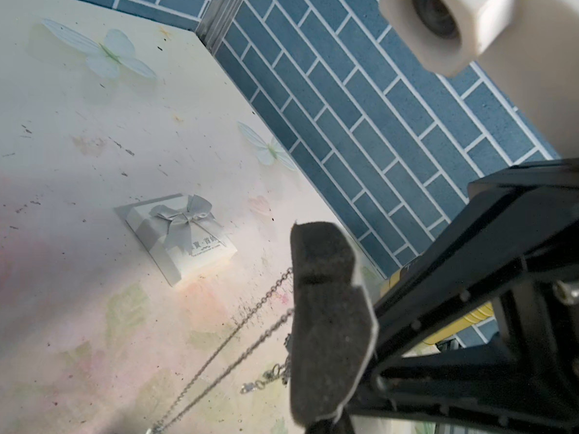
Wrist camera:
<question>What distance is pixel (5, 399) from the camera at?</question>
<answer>20.1 centimetres.</answer>
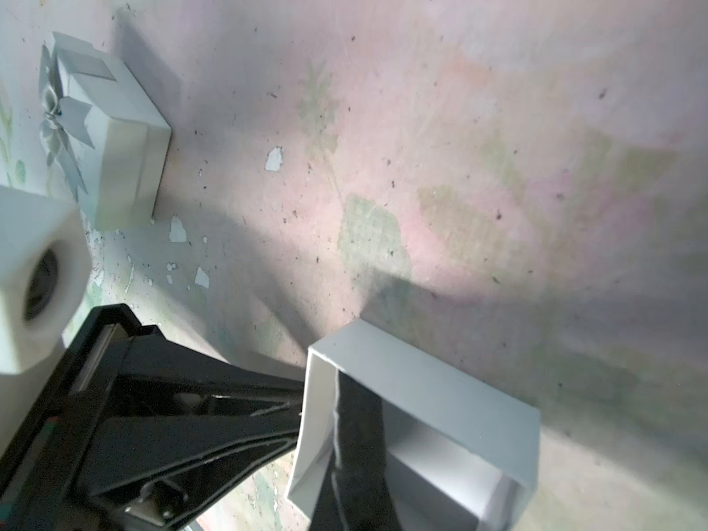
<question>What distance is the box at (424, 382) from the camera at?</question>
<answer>10.0 centimetres.</answer>
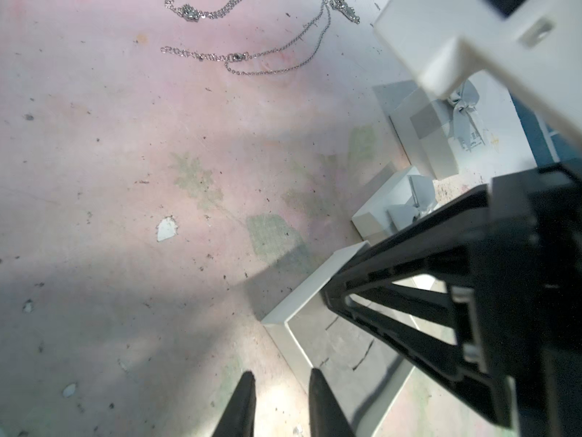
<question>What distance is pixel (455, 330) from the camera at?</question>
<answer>7.8 centimetres.</answer>
